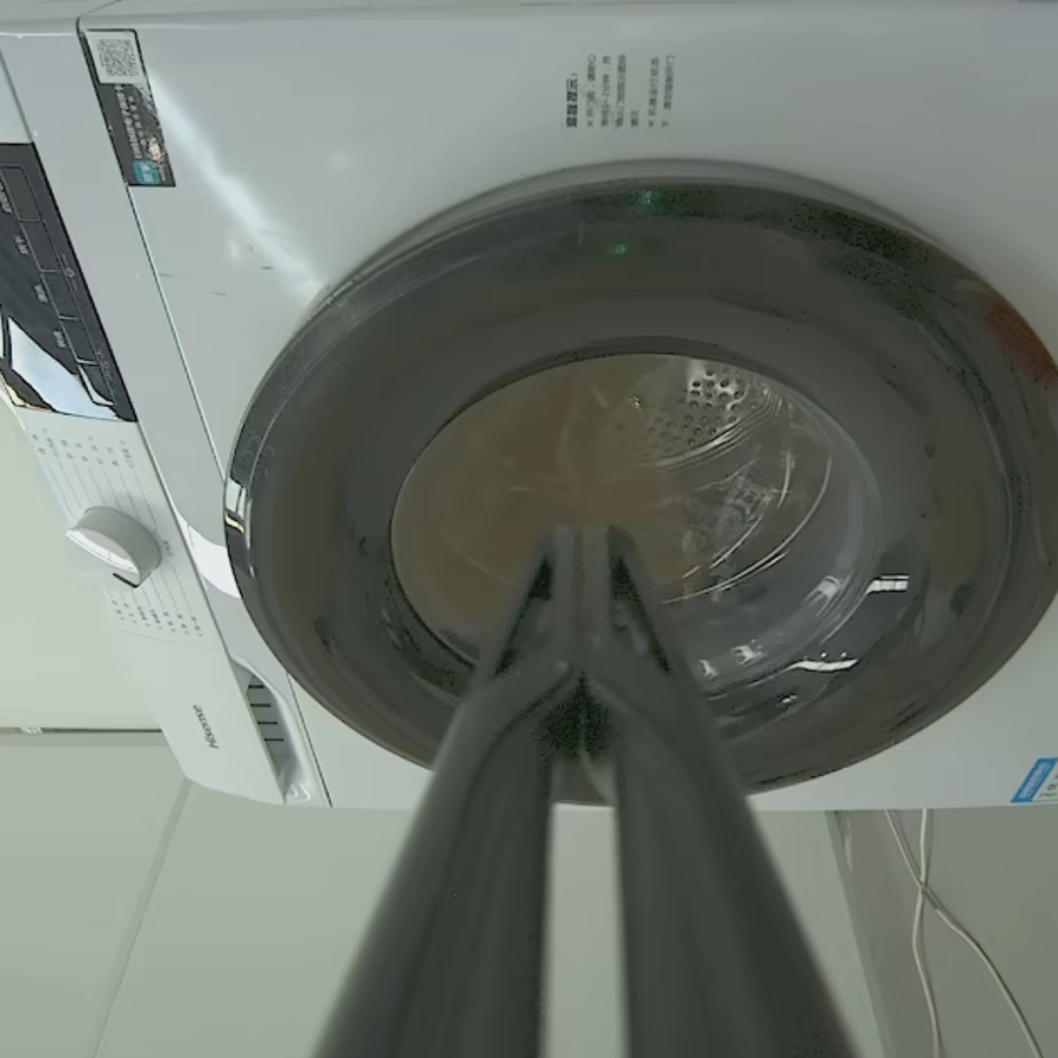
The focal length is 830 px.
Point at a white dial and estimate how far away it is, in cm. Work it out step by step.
Position in the image: (105, 534)
Edges: (83, 515), (154, 570)
Apparent span = sqrt((154 - 83)^2 + (570 - 515)^2) = 90 px
Real span: about 5.4 cm
Depth = focal length * real span / apparent span = 830 * 5.4 / 90 = 49.8 cm
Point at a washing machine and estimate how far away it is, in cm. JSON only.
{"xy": [900, 255], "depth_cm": 36.1}
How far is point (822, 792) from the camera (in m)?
0.698
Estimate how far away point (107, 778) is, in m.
1.463
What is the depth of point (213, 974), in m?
1.211
